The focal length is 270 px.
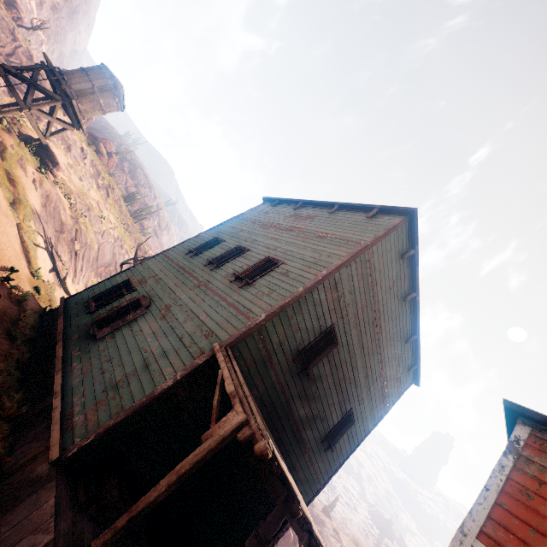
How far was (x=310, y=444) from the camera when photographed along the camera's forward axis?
28.7 ft

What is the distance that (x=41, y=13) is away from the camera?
5659cm

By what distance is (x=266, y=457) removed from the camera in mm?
3754

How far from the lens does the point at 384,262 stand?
27.9 ft

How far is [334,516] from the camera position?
211 feet

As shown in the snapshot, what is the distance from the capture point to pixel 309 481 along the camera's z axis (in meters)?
9.34

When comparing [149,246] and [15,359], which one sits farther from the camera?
[149,246]

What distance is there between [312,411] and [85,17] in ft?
345

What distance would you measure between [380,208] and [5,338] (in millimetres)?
11777

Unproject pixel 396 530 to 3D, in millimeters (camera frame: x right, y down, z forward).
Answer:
(34137, 71486, 76125)

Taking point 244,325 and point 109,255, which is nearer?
point 244,325

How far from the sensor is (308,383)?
788 centimetres

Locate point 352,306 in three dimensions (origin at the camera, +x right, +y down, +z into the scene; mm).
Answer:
(2358, 981, 8156)

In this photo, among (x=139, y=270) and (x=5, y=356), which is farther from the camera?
(x=139, y=270)

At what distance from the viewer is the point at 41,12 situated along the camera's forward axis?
185ft

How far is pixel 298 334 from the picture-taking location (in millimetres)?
7066

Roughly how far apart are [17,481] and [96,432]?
1216 millimetres

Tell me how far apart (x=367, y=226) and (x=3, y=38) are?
4157 centimetres

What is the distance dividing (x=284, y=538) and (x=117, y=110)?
3783 cm

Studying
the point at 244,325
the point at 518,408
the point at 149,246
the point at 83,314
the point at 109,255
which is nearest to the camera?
the point at 518,408

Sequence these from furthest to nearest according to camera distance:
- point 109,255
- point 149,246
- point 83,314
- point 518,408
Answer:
point 149,246, point 109,255, point 83,314, point 518,408

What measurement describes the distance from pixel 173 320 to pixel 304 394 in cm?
425

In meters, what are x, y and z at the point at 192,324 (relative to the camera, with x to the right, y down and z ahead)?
(-2.00, 1.26, 6.79)
